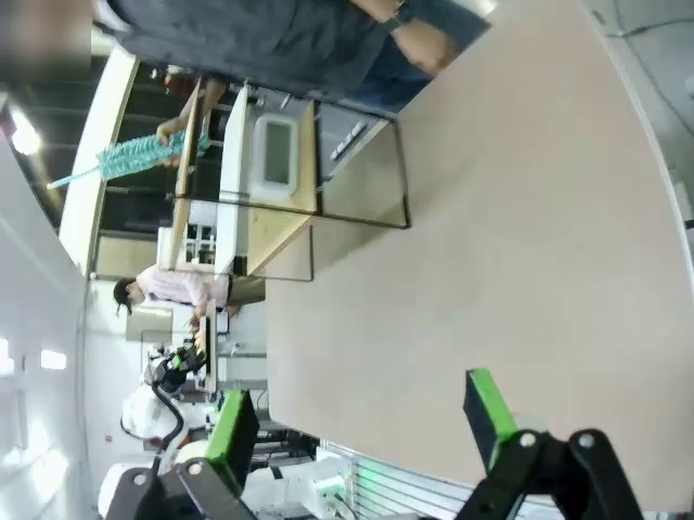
the shelf seen at 307,160 z-depth (m): 0.56
Euclidean distance the spot at 549,250 to the spot at 312,353 (m): 0.65
less depth (the spot at 100,277 vs the spot at 591,316): spot at 591,316
